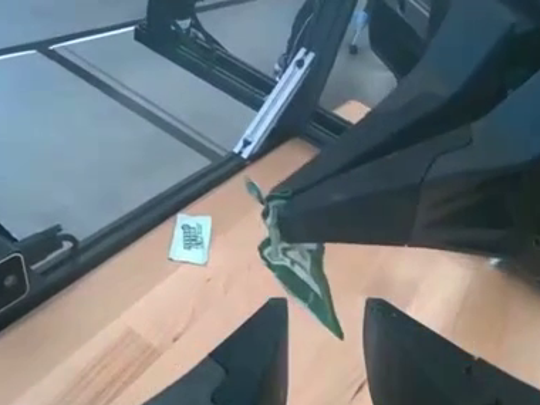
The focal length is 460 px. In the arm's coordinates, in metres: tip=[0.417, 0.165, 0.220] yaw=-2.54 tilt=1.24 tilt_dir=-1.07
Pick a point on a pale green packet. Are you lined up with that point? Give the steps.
Pale green packet: at (301, 270)
Spot straight below the gripper: below the image
Error right in the image: about -0.004 m
Error up in the image: about 0.020 m
Image right, in the arm's axes = (cos(yaw), sin(yaw)) = (cos(-2.54), sin(-2.54)) = (-0.824, -0.566)
Image up, in the arm's axes = (-sin(yaw), cos(yaw)) = (0.566, -0.824)
Move = error right * image right + error up * image up = -0.004 * (-0.824, -0.566) + 0.020 * (0.566, -0.824) = (0.015, -0.014) m
Goal = tip + move = (0.417, 0.165) + (0.015, -0.014) = (0.432, 0.151) m
Distance to move = sqrt(0.015^2 + (-0.014)^2) = 0.021 m
Lined up (within 0.02 m)? 0.021 >= 0.02, so no
